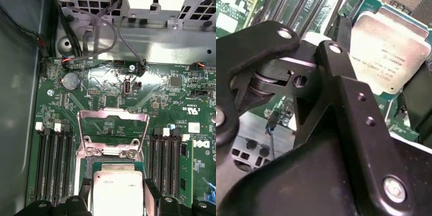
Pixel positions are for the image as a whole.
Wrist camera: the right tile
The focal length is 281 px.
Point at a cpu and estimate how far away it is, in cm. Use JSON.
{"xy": [394, 44], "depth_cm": 14.2}
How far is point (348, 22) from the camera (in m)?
0.140
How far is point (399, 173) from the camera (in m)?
0.066
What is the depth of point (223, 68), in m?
0.074
